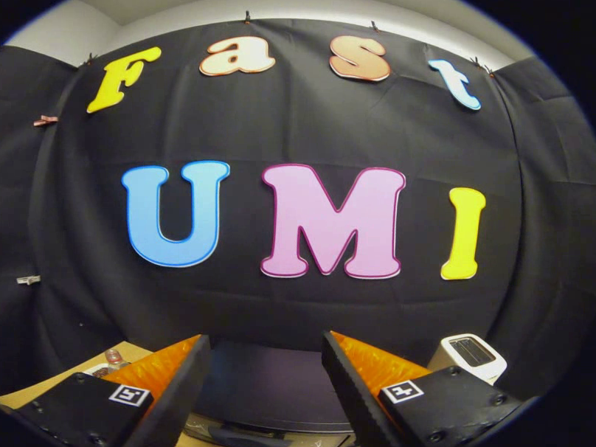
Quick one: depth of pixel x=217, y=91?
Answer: 55.1 centimetres.
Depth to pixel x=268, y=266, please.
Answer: 55.2 centimetres.
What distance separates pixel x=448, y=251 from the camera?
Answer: 56.1 centimetres.
